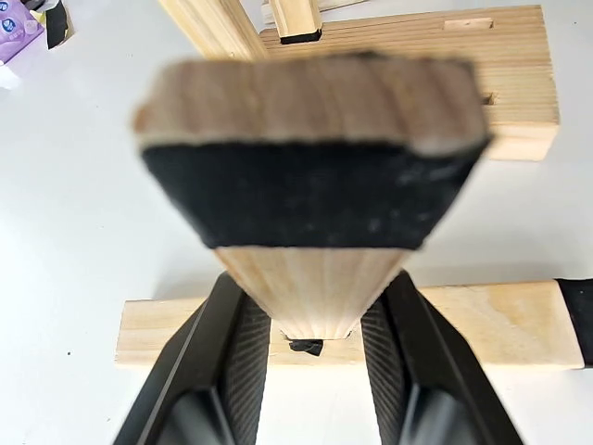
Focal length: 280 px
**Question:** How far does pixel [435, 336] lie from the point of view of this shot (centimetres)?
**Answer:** 6.0 cm.

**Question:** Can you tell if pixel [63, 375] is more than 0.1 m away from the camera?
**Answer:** Yes.

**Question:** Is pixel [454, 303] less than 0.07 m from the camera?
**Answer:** No.

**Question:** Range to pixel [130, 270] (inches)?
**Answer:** 7.4 in.

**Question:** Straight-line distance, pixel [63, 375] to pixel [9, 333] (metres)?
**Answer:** 0.063 m.

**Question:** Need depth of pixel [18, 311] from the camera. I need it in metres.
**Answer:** 0.191 m.

